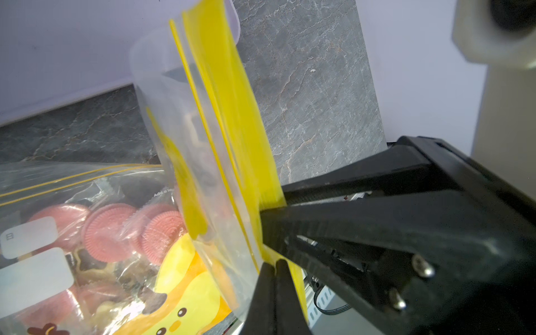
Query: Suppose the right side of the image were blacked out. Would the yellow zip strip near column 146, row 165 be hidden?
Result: No.
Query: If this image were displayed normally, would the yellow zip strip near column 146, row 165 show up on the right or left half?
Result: Left.
